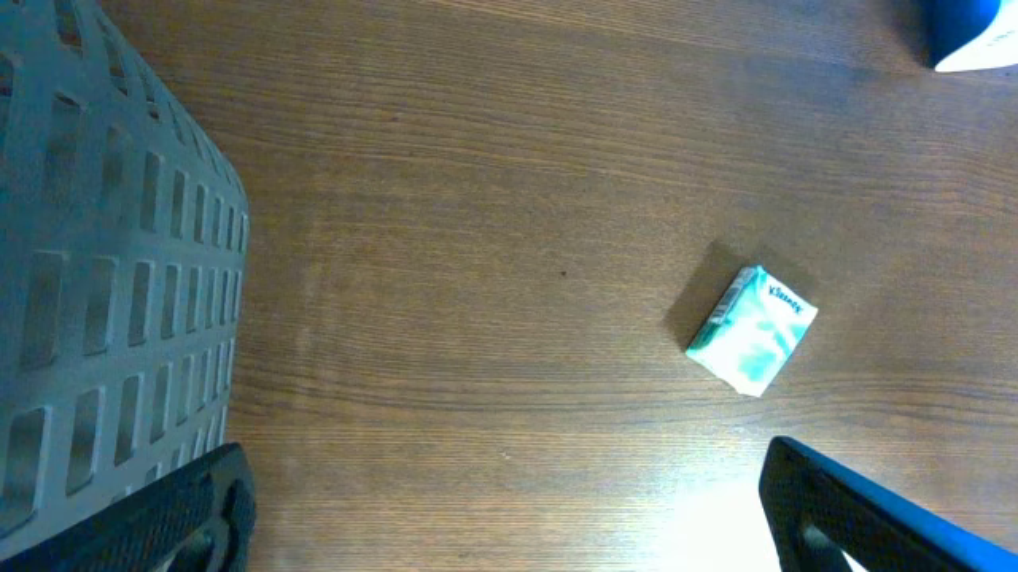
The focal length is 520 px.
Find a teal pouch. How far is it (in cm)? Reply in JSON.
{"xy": [751, 334], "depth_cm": 34.1}
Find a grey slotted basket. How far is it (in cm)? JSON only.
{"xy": [124, 204], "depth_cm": 14.9}
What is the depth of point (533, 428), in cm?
34.9
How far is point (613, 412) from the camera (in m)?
0.36
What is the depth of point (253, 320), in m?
0.32
